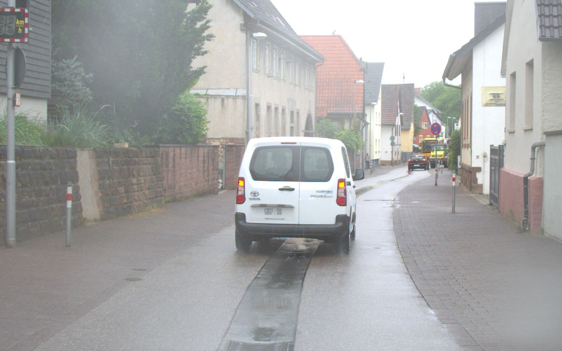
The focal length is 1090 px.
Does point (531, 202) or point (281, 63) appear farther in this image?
point (281, 63)

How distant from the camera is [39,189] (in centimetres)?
1739

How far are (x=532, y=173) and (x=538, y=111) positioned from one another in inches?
49.6

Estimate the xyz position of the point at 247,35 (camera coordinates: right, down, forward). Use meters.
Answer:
(-1.41, -5.84, 45.59)

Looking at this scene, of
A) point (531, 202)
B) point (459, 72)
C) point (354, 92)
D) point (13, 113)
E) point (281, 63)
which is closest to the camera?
point (13, 113)

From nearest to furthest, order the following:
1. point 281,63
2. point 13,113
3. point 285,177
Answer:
point 285,177, point 13,113, point 281,63

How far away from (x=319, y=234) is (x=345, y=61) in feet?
209

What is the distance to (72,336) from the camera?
354 inches

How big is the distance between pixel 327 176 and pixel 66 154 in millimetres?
5115

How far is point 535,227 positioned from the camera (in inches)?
789

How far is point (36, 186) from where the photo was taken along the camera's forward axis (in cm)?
1705

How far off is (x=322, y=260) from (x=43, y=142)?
17.3ft

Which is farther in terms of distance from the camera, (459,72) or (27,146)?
(459,72)

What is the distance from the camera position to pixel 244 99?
45.5m

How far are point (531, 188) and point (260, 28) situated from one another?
25.8 meters

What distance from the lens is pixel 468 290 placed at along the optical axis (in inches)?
493

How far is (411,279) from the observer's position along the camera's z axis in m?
13.9

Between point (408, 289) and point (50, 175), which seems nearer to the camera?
point (408, 289)

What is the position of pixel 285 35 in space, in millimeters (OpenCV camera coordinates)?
(213, -6518, 50840)

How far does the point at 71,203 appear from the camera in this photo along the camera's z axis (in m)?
15.9

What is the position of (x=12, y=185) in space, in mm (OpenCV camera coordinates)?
(-3955, 145, 15998)

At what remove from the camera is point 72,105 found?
23.0 m

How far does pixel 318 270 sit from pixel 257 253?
1132 mm
